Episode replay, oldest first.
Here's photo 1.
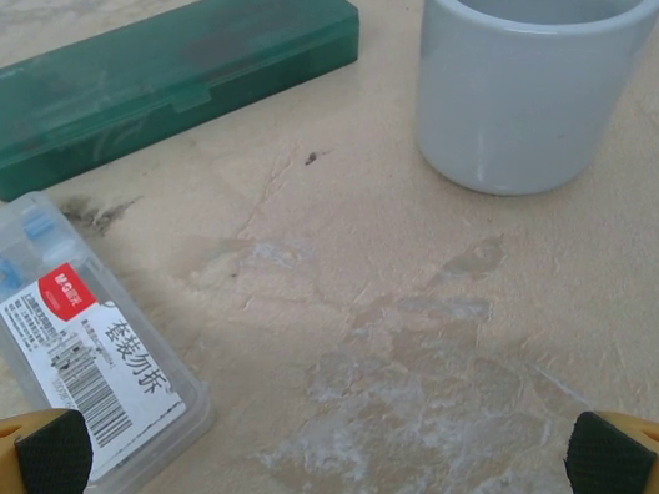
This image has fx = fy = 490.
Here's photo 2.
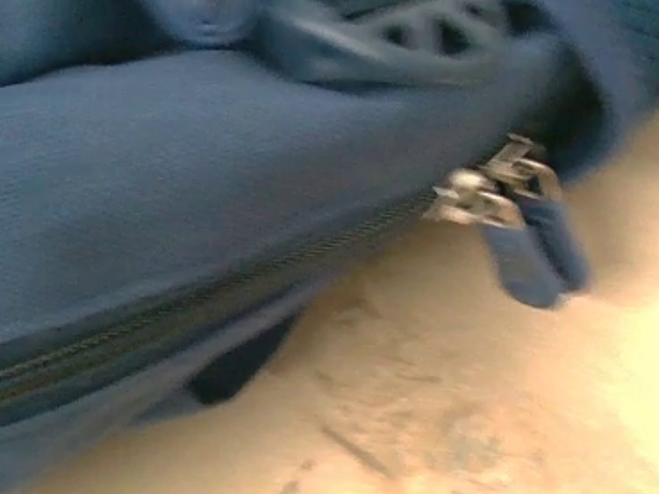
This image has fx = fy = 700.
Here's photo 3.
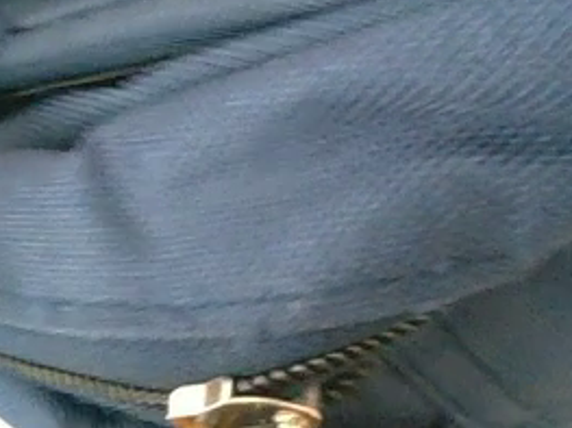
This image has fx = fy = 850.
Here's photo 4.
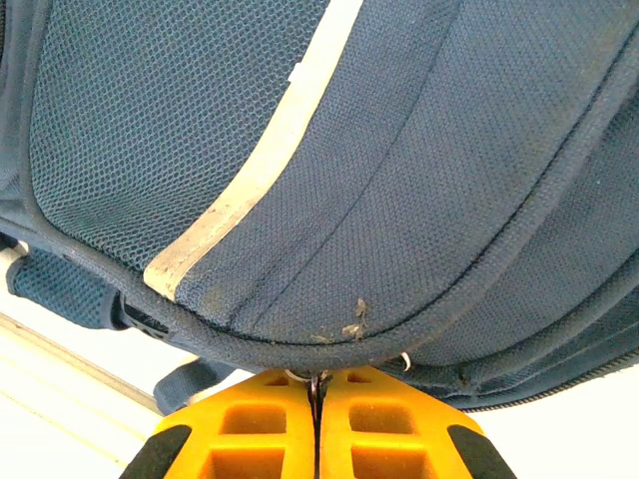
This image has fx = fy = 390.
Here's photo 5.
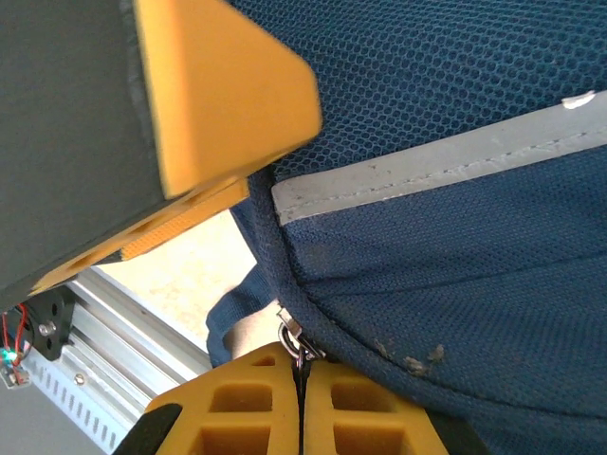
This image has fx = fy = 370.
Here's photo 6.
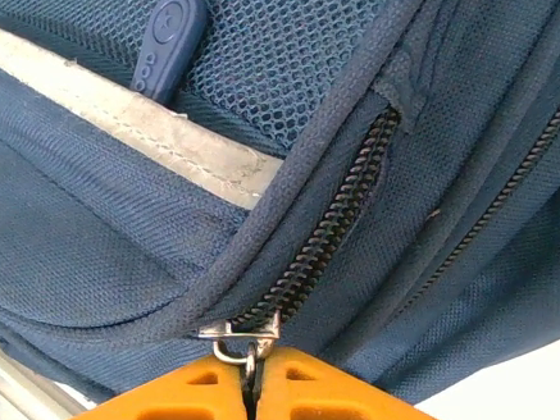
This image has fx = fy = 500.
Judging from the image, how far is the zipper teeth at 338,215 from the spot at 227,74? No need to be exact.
Straight line: 37 mm.
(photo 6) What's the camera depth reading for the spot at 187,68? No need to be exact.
Around 104 mm.
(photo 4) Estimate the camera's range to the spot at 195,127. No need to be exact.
I'd say 118 mm.
